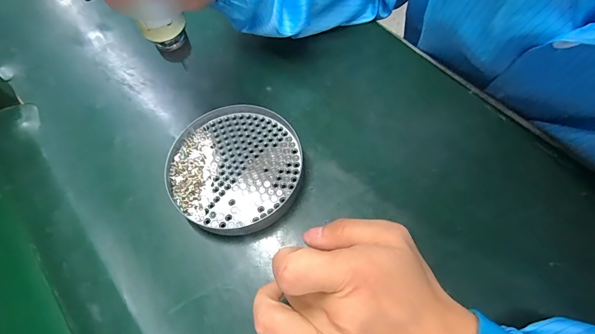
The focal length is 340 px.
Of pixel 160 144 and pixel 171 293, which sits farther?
pixel 160 144

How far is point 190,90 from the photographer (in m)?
0.346

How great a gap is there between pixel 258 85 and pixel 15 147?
24.4 cm

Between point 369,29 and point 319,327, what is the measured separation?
30.4 centimetres

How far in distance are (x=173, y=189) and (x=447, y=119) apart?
248 mm

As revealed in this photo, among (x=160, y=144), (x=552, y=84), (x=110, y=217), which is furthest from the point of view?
(x=160, y=144)

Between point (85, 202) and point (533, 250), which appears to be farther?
point (85, 202)

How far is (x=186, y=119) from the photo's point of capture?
32.6 cm

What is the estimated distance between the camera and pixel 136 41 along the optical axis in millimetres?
388

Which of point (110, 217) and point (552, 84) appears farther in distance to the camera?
point (110, 217)

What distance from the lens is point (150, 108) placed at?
1.103 ft

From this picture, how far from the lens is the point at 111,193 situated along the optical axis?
0.298 m

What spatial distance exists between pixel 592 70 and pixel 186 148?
298 mm

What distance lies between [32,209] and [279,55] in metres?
0.273

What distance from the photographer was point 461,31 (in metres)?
0.271

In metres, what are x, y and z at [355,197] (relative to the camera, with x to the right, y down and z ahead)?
(0.048, 0.025, 0.277)

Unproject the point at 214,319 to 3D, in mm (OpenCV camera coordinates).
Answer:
(-60, 110, 243)

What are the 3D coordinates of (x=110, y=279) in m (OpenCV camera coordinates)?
(-0.144, 0.087, 0.260)

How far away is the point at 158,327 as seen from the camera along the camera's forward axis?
0.243 meters

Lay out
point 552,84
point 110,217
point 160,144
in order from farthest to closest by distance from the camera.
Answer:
point 160,144
point 110,217
point 552,84

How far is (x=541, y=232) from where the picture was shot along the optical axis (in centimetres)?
25.6

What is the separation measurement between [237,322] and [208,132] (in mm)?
161

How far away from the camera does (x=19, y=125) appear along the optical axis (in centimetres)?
33.6
